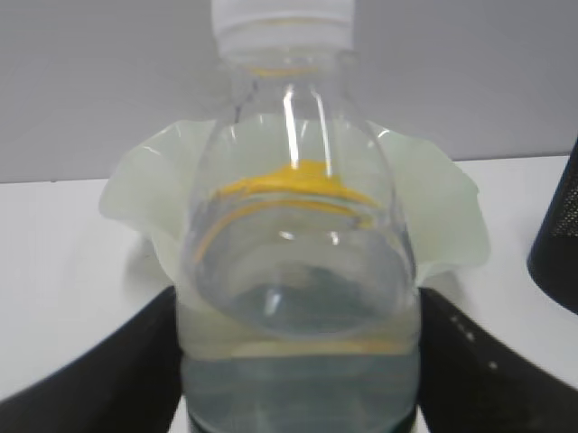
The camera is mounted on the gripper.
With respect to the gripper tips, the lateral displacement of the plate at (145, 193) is 8.7 centimetres to the left.
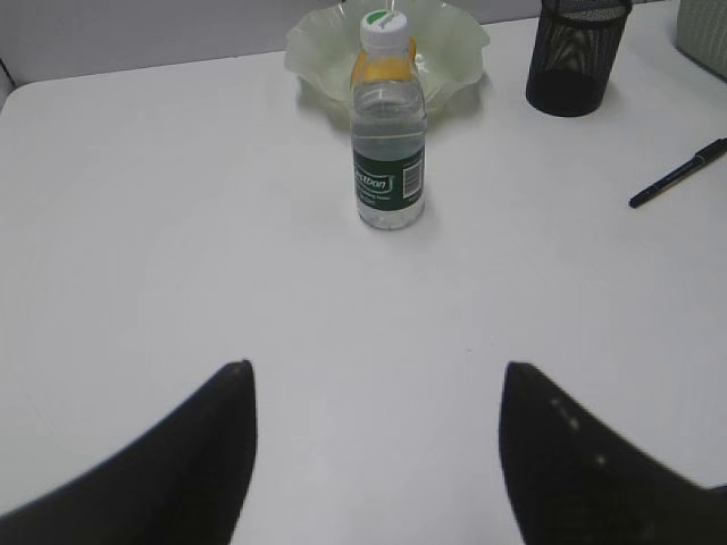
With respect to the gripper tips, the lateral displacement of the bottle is 1.3 centimetres to the right.
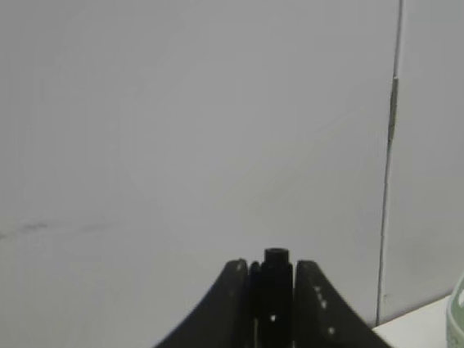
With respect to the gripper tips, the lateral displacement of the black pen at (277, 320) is 0.2 centimetres to the right.
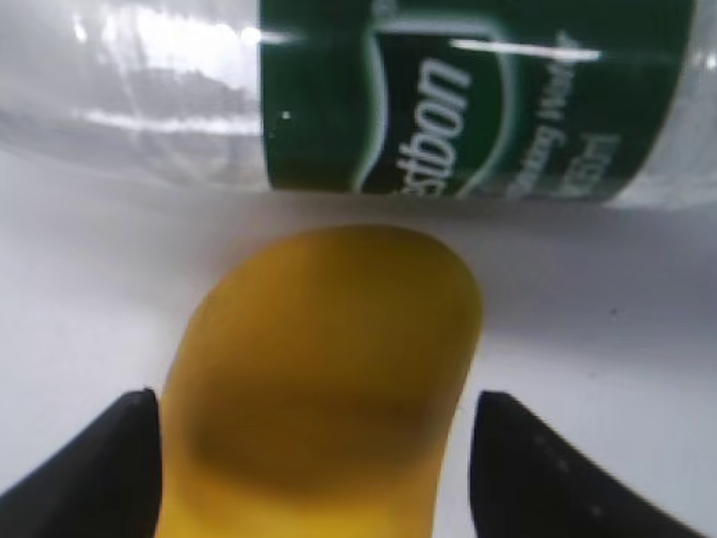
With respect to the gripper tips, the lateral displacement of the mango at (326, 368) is 0.3 centimetres to the right.
